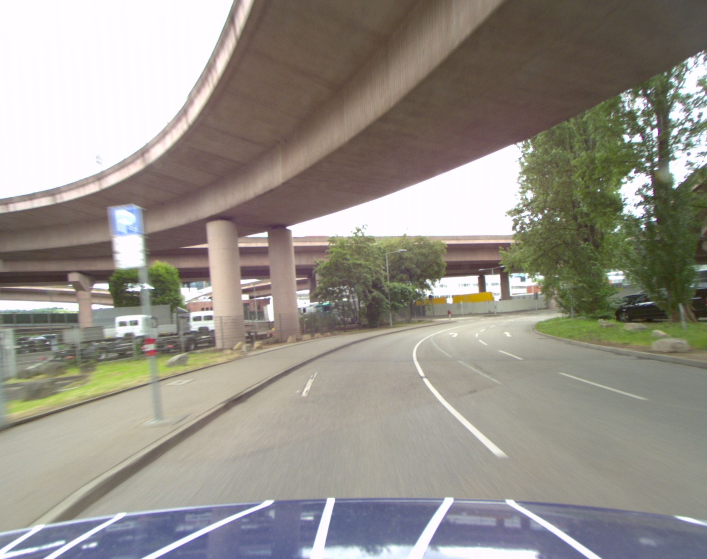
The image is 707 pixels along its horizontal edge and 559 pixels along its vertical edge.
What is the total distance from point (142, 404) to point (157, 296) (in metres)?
45.6

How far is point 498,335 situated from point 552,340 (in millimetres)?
4646

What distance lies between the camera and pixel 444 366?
1124cm

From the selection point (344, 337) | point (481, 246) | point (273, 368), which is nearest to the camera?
point (273, 368)

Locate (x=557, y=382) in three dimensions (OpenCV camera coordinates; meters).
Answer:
(4.83, 2.46, 8.42)

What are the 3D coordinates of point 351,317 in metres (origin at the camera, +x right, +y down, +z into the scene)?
(-0.41, 4.61, 41.80)

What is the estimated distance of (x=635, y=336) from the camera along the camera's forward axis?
1618 cm

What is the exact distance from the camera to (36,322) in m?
63.0

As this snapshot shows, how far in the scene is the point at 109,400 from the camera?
684 centimetres

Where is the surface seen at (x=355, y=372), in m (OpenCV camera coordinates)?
(0.02, 2.89, 10.61)

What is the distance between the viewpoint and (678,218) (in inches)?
612

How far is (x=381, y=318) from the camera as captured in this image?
4088 cm

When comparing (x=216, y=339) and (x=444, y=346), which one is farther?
(x=216, y=339)

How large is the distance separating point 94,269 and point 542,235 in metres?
61.3

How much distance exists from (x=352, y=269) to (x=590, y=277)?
18118 mm

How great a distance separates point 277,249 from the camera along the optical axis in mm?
27292

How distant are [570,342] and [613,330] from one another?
10.9ft

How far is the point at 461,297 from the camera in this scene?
80330 mm

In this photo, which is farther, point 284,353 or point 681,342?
point 284,353

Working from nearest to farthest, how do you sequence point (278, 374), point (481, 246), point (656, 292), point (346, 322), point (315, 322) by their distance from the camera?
point (278, 374) < point (656, 292) < point (315, 322) < point (346, 322) < point (481, 246)

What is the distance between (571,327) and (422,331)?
38.4ft

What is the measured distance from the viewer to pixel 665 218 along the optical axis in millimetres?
15901

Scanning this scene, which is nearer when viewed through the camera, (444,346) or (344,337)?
(444,346)
